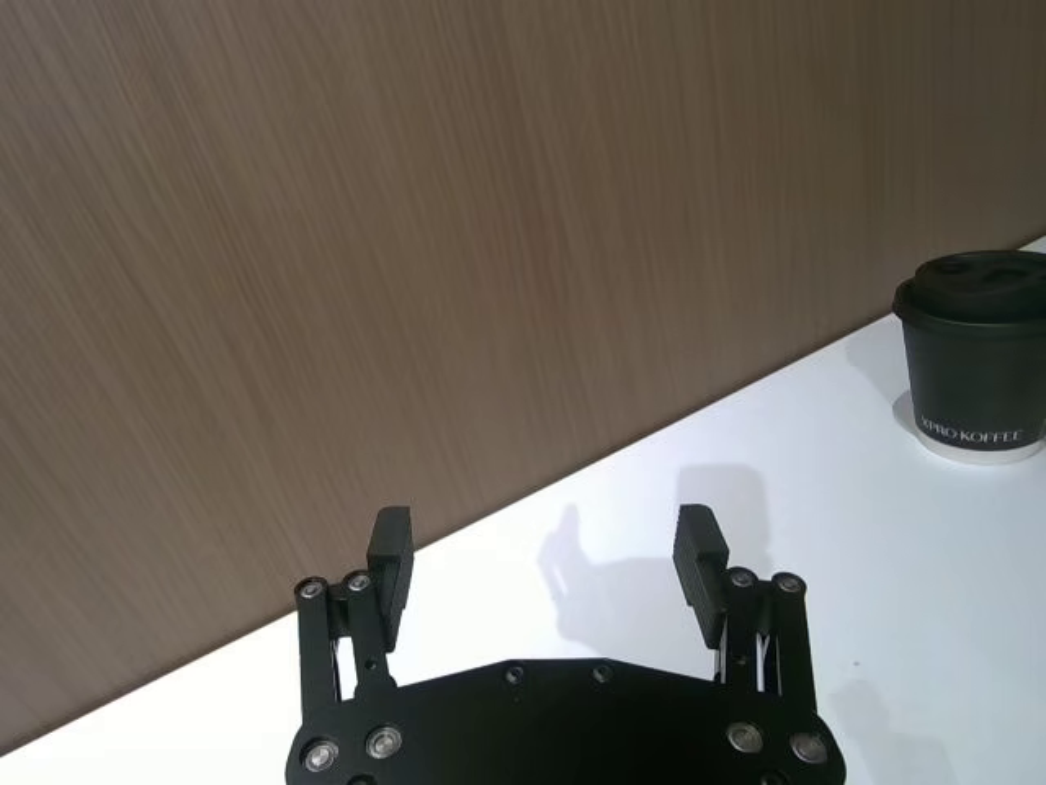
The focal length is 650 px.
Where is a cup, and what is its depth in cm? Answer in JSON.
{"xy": [971, 309], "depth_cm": 32.8}
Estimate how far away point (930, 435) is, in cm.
38.7
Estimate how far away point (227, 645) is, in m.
0.39
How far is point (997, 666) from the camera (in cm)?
26.6
